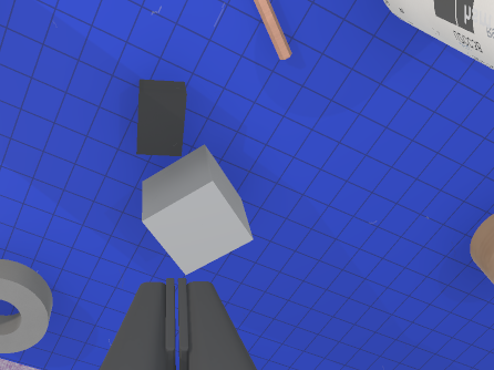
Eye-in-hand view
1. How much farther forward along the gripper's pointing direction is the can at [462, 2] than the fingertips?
0.118 m
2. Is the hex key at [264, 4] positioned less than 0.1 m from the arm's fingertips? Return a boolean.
false
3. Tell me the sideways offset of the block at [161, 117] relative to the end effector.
0.006 m left
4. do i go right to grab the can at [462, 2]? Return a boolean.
true
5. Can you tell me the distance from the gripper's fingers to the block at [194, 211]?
0.175 m
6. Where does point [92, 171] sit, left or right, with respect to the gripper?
left
